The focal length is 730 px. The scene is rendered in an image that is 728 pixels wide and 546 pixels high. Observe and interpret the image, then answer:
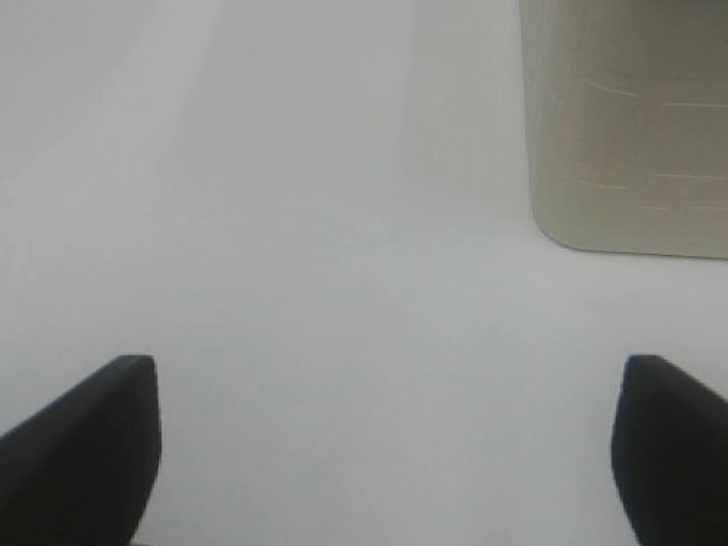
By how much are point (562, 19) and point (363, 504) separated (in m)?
0.242

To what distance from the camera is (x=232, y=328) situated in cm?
40.9

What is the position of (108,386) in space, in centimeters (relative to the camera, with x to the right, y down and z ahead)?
(-3.5, 1.6, 10.5)

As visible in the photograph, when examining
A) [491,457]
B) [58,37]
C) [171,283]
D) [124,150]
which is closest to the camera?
[491,457]

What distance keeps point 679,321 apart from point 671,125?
119mm

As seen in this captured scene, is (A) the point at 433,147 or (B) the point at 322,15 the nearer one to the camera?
(A) the point at 433,147

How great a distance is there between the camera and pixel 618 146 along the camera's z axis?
1.156 feet

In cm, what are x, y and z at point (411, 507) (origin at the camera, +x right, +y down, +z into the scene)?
(2.2, 10.9, 34.9)

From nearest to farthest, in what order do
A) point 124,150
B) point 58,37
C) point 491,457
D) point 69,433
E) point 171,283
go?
point 69,433 → point 491,457 → point 171,283 → point 124,150 → point 58,37

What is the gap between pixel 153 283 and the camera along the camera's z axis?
0.429 metres

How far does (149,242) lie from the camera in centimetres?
44.6

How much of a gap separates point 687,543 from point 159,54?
0.533 metres

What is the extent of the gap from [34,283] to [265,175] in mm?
150

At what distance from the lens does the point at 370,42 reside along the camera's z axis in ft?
1.812

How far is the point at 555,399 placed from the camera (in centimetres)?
37.7

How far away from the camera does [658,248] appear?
1.370ft

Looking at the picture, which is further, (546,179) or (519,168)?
(519,168)

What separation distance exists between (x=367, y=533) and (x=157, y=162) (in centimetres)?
27.5

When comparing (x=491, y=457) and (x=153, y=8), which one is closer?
(x=491, y=457)

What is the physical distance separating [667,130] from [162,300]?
0.284m

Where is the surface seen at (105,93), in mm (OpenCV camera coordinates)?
(-186, -129, 526)

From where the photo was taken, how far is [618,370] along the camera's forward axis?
1.262 ft

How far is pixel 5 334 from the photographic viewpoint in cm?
41.3
